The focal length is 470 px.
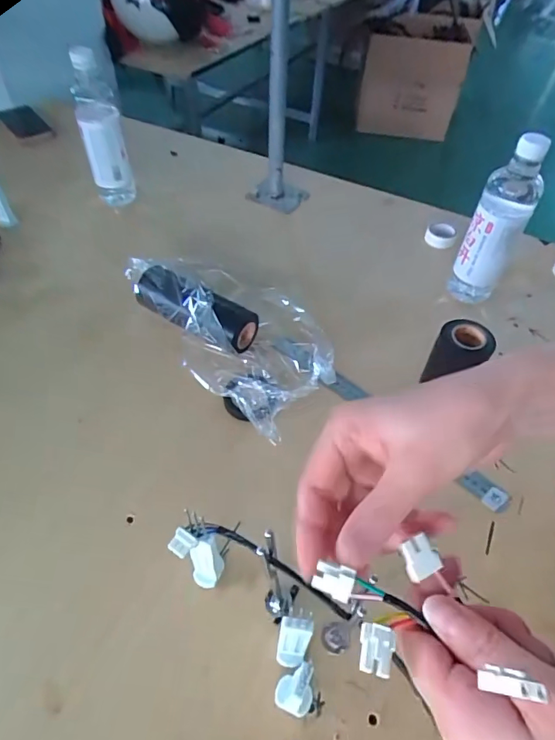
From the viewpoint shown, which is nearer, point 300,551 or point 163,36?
point 300,551

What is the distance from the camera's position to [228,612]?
417 millimetres

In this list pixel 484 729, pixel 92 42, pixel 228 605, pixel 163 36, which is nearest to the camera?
pixel 484 729

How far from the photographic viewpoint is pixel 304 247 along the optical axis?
2.913 ft

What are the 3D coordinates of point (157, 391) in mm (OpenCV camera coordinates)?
(-146, 26, 569)

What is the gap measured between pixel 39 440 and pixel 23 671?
22.7 centimetres

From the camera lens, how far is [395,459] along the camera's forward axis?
0.236 meters

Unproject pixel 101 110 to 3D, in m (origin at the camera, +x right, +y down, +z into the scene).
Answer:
(-0.277, -0.408, 0.736)

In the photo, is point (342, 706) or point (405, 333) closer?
point (342, 706)

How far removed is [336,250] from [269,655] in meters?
0.686

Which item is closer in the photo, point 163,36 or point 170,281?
point 170,281

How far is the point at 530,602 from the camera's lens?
0.440 m

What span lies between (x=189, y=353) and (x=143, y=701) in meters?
0.351

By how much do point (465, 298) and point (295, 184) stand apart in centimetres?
37.7

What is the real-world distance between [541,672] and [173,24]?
6.479 ft

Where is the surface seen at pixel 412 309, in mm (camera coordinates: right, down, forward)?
(200, -89, 694)

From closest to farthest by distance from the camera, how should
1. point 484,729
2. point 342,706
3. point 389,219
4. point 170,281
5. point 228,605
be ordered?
point 484,729 < point 342,706 < point 228,605 < point 170,281 < point 389,219

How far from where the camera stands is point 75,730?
1.190ft

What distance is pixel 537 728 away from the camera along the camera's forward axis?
175 millimetres

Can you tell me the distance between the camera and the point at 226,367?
0.573 meters

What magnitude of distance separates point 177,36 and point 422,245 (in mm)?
1356

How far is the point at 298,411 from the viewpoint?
1.798ft

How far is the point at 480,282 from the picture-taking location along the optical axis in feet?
2.099
